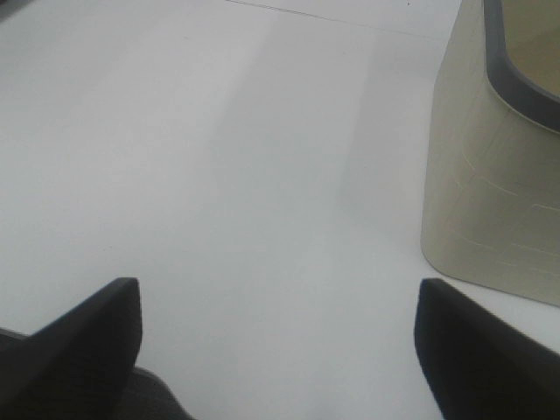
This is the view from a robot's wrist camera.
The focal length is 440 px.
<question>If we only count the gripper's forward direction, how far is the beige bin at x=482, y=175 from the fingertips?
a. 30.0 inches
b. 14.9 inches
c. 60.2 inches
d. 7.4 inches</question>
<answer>d. 7.4 inches</answer>
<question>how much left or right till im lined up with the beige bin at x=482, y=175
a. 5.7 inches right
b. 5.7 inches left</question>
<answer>a. 5.7 inches right</answer>
